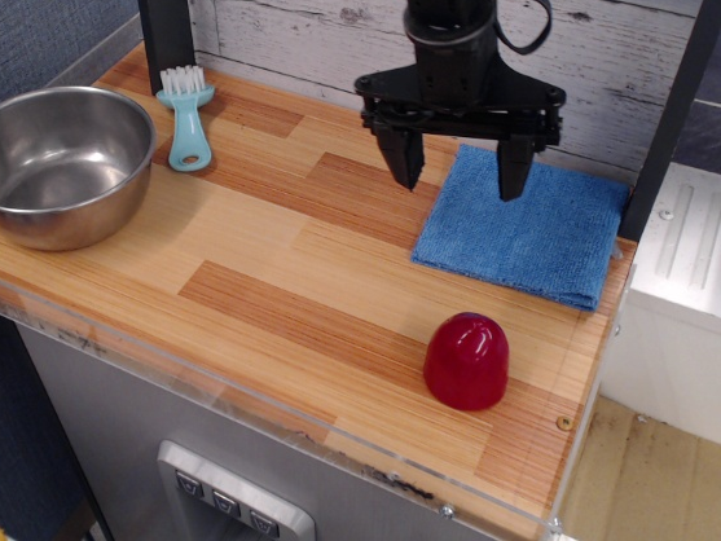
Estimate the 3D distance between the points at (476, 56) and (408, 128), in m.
0.06
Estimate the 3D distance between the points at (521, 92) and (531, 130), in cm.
1.9
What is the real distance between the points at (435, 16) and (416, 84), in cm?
5.6
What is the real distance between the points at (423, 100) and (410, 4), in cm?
5.5
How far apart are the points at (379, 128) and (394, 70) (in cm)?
3.1
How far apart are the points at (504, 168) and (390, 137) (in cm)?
6.1
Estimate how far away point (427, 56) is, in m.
0.36
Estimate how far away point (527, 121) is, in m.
0.38
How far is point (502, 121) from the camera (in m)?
0.39
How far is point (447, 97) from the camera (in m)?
0.38
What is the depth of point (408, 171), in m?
0.43
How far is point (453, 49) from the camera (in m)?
0.36
